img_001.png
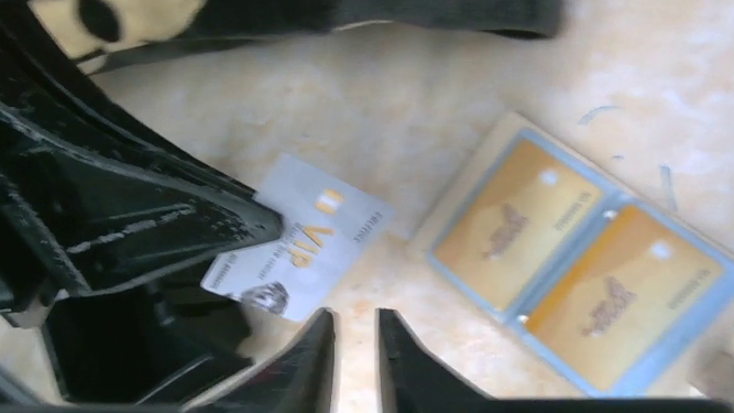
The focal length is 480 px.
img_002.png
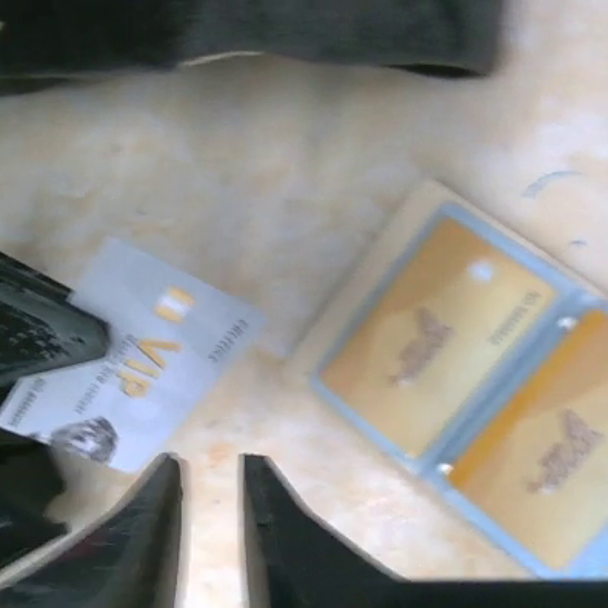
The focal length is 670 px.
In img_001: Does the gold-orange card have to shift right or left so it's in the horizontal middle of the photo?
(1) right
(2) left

(2)

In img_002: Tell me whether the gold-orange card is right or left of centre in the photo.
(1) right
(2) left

(1)

